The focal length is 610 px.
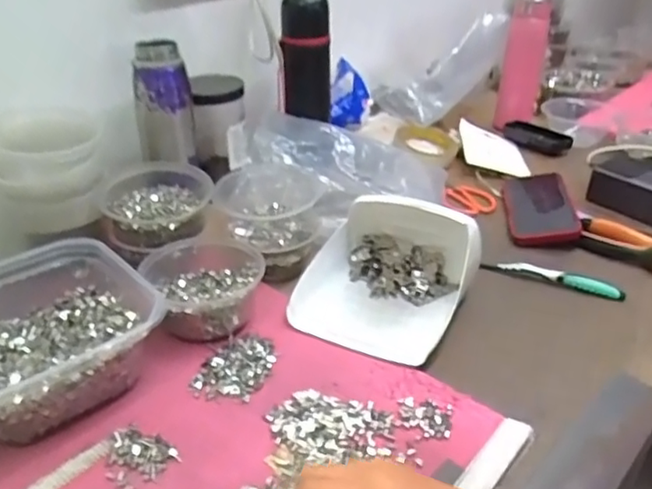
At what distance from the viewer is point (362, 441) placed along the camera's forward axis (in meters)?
0.464

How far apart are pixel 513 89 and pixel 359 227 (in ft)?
2.415

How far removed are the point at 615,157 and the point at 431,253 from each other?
1.211 ft

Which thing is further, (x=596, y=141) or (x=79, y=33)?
(x=596, y=141)

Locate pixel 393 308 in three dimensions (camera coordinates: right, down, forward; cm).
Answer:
(6.8, 6.5, 61.4)

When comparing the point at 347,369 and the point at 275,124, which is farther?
the point at 275,124

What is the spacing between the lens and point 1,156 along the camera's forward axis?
588 mm

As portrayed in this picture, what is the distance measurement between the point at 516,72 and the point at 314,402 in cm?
93.5

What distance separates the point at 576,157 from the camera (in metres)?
0.939

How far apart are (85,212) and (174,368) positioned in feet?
0.677

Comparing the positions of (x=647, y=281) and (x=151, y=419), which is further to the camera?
(x=647, y=281)

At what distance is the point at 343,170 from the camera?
2.506 feet

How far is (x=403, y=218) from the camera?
65.1cm

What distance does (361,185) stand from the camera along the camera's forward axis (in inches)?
30.00

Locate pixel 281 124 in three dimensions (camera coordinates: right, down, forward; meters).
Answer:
(-0.059, -0.160, 0.812)

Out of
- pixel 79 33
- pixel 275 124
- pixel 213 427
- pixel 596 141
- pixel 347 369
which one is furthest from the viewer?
pixel 596 141

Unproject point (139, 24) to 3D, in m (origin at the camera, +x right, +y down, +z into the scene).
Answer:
(-0.225, -0.266, 0.735)

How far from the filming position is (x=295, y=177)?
73.7 cm

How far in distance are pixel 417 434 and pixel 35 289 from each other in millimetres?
373

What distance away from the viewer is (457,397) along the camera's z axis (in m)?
0.502

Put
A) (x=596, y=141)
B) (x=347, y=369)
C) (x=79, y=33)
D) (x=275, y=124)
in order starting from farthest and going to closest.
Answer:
(x=596, y=141) → (x=275, y=124) → (x=79, y=33) → (x=347, y=369)

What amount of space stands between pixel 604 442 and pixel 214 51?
639 millimetres

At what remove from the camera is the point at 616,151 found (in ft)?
2.778
